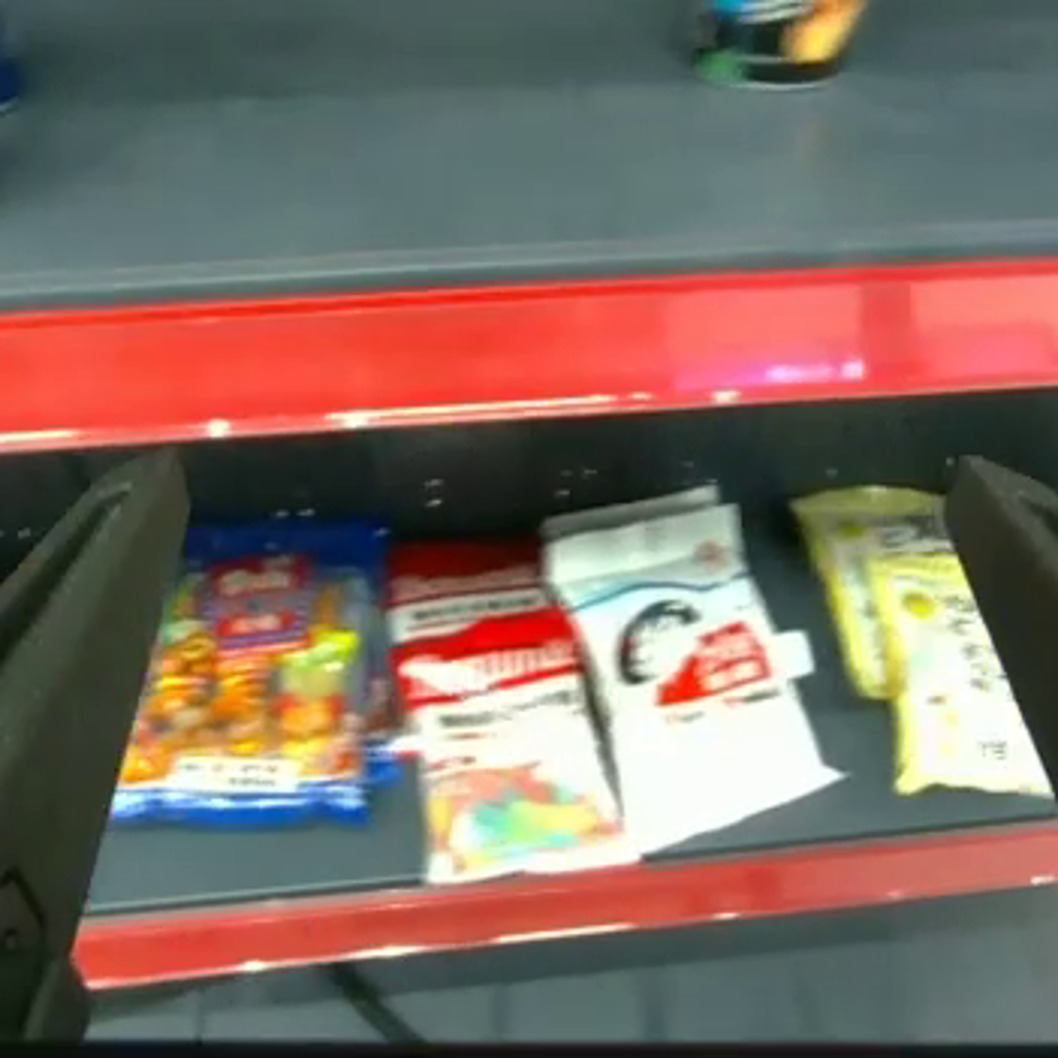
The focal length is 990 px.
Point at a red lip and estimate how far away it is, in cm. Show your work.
Position in the image: (501, 351)
Edge pixels: (510, 286), (518, 416)
Size in the image = sqrt((518 - 510)^2 + (416 - 286)^2) = 130 px
Physical size ≈ 3.9 cm
Depth = focal length * physical size / size in the image = 990 * 3.9 / 130 = 29.7 cm
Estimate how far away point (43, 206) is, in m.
0.333
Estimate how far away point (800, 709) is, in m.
0.650
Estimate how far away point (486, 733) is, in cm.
62.9
